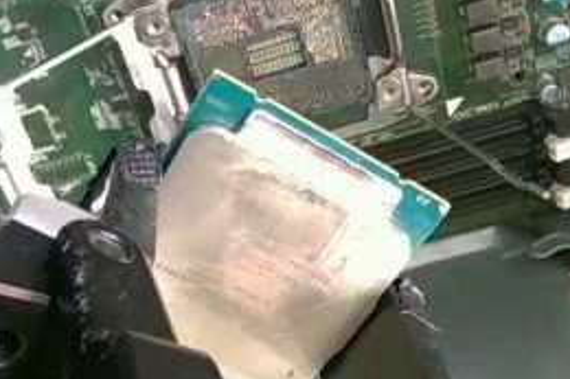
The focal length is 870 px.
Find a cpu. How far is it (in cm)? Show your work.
Position in the image: (259, 246)
Endpoints: (158, 190), (368, 312)
Size in the image = √((368 - 158)² + (312 - 190)²) = 243 px
Actual size ≈ 4.1 cm
Depth = focal length × actual size / size in the image = 870 × 4.1 / 243 = 14.7 cm
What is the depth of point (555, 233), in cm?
32.0
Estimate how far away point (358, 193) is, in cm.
13.8
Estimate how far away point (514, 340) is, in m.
0.291
